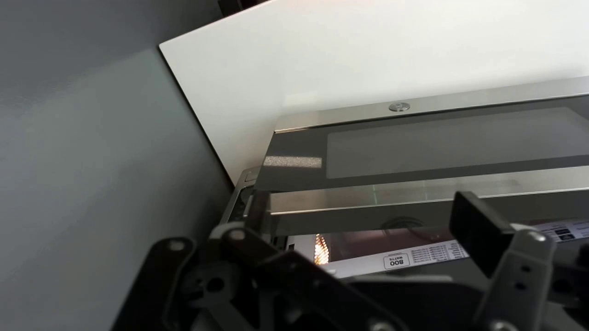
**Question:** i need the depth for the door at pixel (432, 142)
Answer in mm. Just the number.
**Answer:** 423

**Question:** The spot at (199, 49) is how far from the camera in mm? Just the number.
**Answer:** 563

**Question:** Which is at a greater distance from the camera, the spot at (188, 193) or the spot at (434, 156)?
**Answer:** spot at (188, 193)

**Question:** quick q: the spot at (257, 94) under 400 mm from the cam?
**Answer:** no

